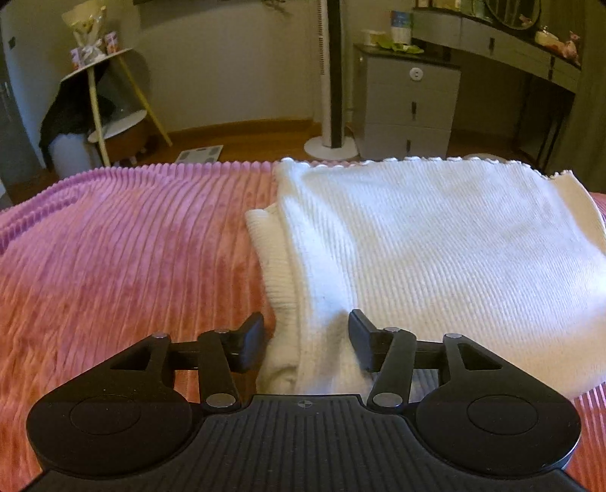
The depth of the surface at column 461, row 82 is 116.9 cm.
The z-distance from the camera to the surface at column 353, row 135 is 130.7 cm.
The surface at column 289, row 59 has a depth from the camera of 122.6 cm.
